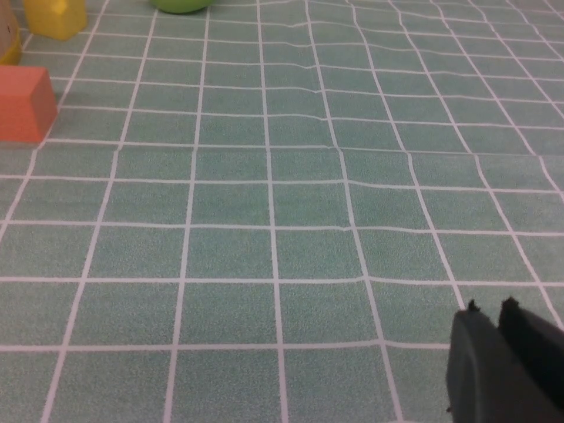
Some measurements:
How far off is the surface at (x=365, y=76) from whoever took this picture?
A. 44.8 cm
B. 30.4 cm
A.

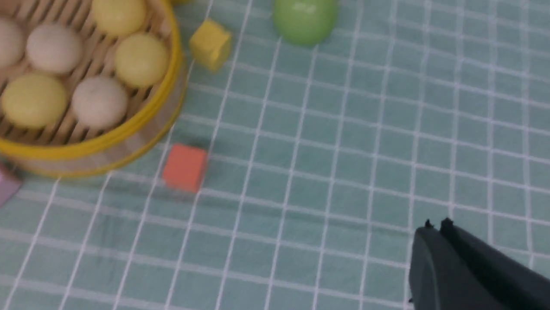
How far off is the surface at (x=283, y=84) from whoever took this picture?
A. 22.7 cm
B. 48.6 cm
B.

